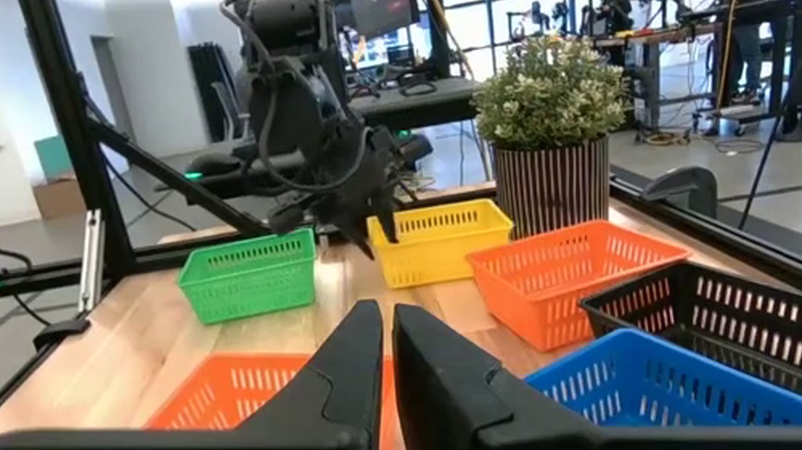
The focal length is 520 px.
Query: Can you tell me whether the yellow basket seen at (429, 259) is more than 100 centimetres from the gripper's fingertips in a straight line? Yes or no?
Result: no
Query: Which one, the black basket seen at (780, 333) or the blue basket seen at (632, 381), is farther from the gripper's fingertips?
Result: black basket
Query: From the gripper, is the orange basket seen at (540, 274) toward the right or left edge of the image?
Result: right
